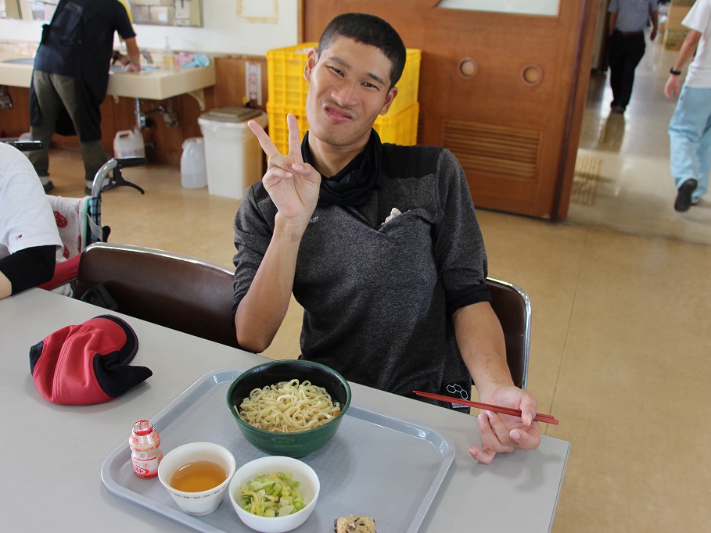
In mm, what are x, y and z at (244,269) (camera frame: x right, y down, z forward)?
(-239, 6, 1337)

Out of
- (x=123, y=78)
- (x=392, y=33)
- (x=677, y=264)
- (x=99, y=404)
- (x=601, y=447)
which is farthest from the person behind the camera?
(x=123, y=78)

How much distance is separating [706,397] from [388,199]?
66.3 inches

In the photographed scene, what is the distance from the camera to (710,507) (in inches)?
71.5

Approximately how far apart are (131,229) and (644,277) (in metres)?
2.85

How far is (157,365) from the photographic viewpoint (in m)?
1.18

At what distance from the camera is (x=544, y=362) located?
8.24 feet

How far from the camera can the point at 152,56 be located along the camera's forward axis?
444 cm

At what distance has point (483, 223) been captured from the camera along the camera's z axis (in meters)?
3.84

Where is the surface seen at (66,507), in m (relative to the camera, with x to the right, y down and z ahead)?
(-0.40, 0.33, 0.86)

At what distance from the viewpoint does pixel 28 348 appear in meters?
1.21

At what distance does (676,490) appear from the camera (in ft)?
6.16

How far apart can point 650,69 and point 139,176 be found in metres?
9.74

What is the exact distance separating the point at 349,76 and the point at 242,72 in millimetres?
3204

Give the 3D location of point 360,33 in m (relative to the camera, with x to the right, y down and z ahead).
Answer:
(0.01, -0.48, 1.29)

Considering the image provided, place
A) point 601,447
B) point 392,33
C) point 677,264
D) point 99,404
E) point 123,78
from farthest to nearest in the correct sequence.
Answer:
point 123,78, point 677,264, point 601,447, point 392,33, point 99,404

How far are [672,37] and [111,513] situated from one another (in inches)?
529

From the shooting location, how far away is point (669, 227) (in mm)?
3866

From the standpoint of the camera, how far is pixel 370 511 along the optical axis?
87 cm

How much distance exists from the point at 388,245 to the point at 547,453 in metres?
0.53

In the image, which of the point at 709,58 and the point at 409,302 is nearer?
the point at 409,302

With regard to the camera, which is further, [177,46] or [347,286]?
[177,46]

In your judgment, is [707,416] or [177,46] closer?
[707,416]
